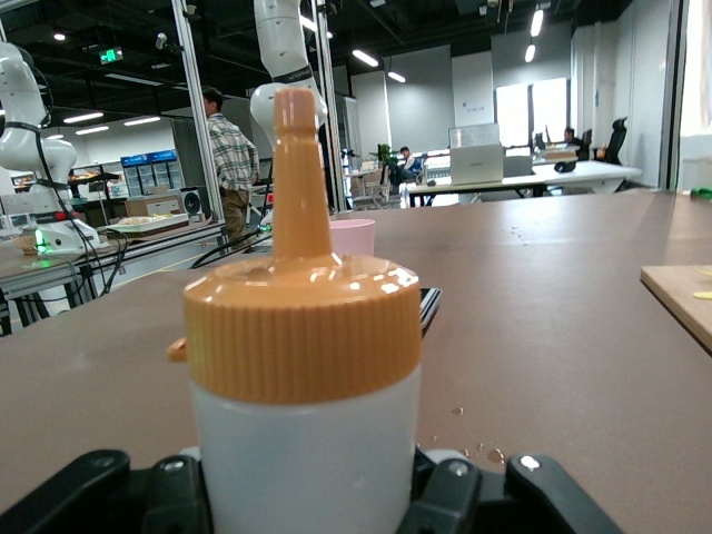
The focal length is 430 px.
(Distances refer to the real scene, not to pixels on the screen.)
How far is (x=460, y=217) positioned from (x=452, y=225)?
0.458ft

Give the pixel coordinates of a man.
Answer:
[231, 167]

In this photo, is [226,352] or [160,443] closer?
[226,352]

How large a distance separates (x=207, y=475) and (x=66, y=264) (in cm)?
152.7

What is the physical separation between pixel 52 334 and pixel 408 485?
68.9 centimetres

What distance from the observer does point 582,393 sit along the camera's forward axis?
13.46 inches

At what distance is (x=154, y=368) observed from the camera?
0.471 meters

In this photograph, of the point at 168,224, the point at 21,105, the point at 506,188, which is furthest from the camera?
the point at 506,188

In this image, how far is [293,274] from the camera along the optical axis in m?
0.093

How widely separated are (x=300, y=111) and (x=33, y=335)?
0.717 m

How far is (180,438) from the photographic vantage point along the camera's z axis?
33.7 centimetres

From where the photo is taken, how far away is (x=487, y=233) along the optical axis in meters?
1.030

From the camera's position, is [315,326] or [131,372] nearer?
[315,326]

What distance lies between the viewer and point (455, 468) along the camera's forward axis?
110 millimetres

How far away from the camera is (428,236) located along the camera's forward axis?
1.074 meters

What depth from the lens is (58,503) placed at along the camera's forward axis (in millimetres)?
89

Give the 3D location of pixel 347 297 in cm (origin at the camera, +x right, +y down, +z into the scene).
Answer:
(-0.2, 0.6, 8.5)

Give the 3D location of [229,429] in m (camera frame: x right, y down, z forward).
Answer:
(-0.026, 0.033, 0.087)
